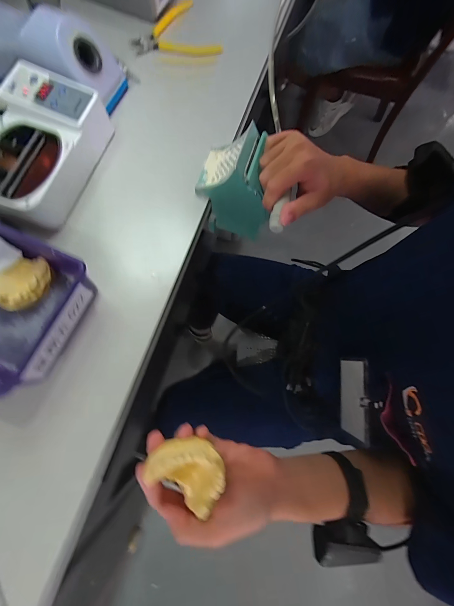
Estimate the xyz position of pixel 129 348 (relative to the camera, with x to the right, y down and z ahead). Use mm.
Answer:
(-136, 64, 374)

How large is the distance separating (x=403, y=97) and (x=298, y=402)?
134.8 centimetres

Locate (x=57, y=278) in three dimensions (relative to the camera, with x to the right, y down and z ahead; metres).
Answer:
(-0.222, -0.031, 0.353)

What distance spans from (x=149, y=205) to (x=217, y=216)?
403mm

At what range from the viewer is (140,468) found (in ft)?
0.775

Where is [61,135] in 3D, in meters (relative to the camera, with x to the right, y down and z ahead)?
(-0.215, -0.217, 0.353)

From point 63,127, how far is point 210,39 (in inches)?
14.19

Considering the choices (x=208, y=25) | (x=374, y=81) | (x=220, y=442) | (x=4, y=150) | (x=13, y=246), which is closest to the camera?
(x=220, y=442)

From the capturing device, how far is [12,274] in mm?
330

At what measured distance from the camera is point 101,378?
0.341 metres

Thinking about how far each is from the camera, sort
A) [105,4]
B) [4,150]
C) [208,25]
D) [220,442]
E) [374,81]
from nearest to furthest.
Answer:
[220,442] → [4,150] → [208,25] → [105,4] → [374,81]

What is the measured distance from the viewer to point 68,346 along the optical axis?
0.325 meters

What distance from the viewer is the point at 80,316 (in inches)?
12.82

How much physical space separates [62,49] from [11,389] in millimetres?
431

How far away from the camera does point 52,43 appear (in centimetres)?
36.2

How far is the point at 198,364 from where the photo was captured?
3.830 ft

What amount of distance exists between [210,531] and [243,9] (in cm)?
83.8

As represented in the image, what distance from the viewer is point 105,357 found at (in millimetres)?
350

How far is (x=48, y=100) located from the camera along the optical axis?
358mm

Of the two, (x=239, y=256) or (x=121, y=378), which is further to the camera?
(x=239, y=256)

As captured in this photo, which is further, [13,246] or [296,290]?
[296,290]

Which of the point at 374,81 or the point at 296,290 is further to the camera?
the point at 374,81

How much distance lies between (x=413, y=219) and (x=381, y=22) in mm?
1052
